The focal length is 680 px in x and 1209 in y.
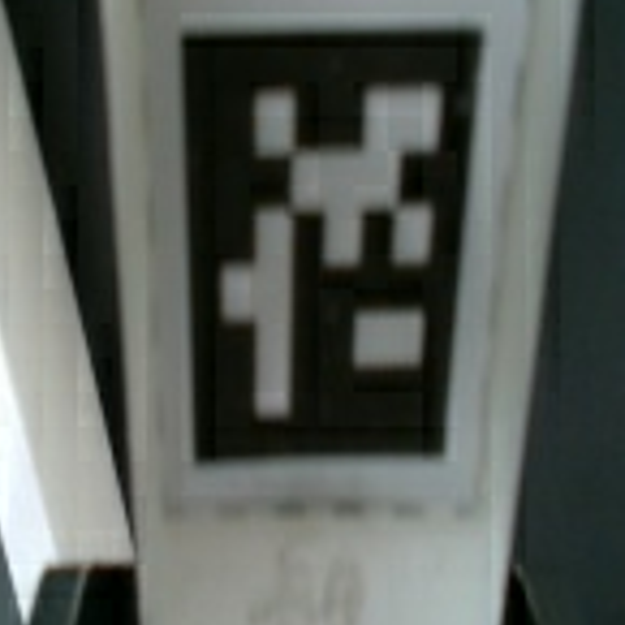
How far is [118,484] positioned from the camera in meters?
0.23

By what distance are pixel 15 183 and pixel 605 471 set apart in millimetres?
164

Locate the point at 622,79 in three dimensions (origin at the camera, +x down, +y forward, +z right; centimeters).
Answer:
(-2.8, 14.9, 6.5)

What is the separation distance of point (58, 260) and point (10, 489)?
41mm

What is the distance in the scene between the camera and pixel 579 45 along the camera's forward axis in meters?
0.15

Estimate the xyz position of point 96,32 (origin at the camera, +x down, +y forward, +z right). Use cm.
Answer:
(-4.5, 18.8, -6.1)

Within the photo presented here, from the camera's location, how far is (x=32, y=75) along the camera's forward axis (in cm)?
19.8

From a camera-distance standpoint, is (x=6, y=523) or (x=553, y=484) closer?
(x=553, y=484)

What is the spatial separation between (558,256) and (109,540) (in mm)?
145

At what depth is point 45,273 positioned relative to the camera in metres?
0.20

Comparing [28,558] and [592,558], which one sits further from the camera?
[28,558]

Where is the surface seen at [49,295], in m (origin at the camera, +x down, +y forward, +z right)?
(-0.003, 0.204, -0.081)

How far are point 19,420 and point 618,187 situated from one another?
15.9 centimetres

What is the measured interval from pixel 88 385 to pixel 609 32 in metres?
0.16

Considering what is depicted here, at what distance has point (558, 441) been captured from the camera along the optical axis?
0.562 feet

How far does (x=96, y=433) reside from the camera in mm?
219

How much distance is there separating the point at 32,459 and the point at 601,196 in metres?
0.15

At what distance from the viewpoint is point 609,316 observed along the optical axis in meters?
0.16

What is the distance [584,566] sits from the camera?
176 mm

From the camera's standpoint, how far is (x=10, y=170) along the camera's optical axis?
0.19 metres

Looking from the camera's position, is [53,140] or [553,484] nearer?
[553,484]
